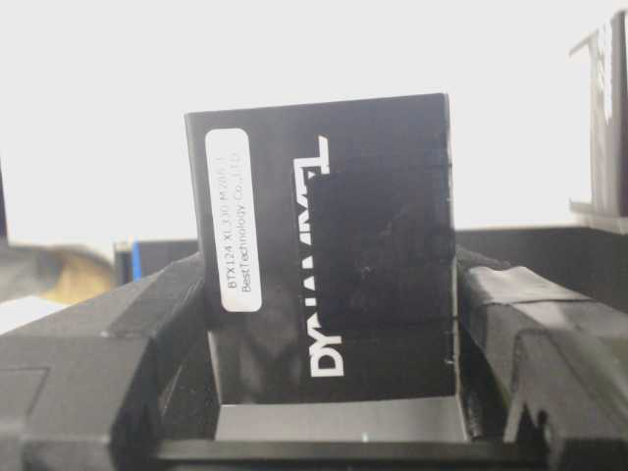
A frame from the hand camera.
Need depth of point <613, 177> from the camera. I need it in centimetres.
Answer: about 18.4 centimetres
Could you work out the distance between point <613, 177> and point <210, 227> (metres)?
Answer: about 0.125 metres
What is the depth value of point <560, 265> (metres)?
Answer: about 0.334 metres
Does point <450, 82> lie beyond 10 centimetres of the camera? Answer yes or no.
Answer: yes
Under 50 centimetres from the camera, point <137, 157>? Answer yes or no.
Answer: yes
